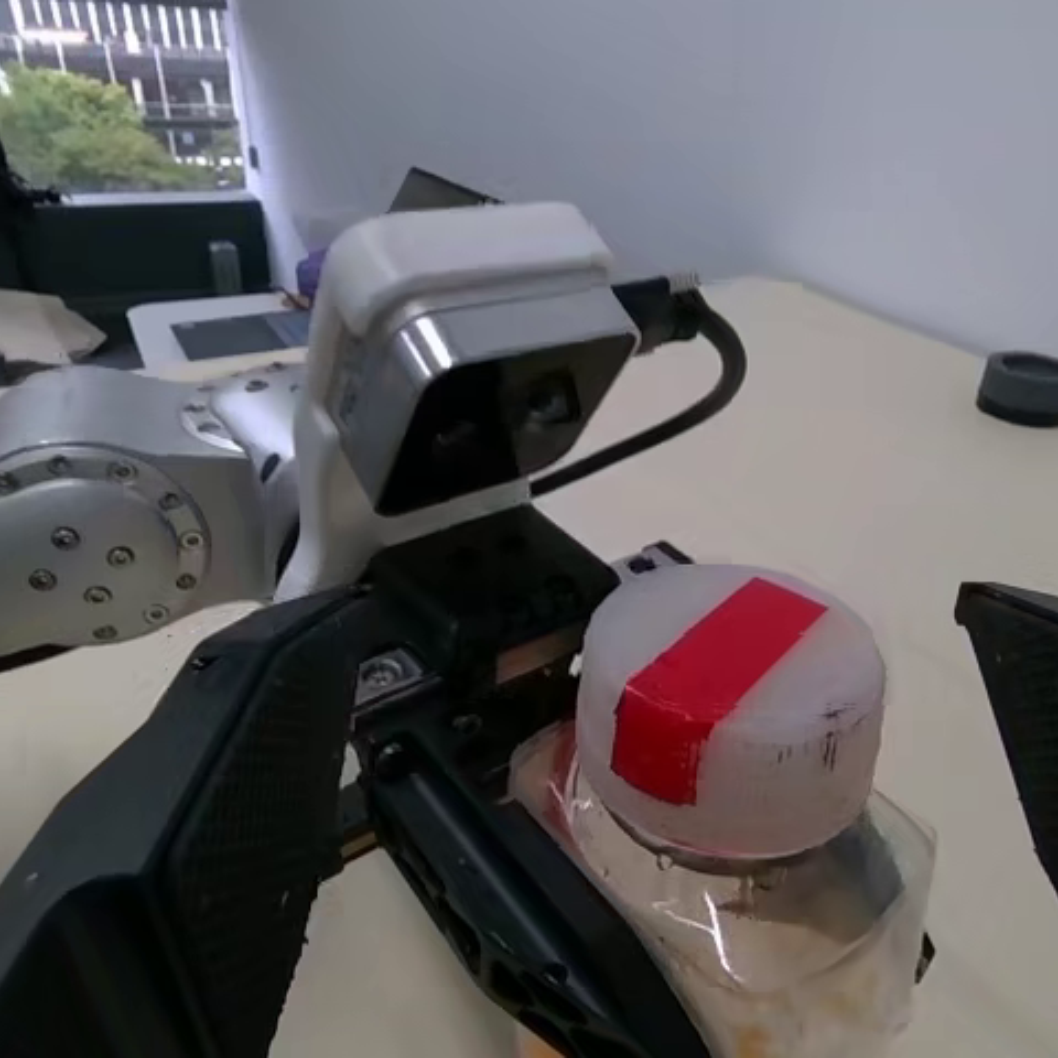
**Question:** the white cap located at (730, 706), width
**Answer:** Best guess: 3.7 cm.

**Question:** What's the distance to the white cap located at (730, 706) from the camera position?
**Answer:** Somewhere near 9.7 cm.

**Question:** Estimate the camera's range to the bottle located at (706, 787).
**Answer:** It's roughly 9.9 cm from the lens.

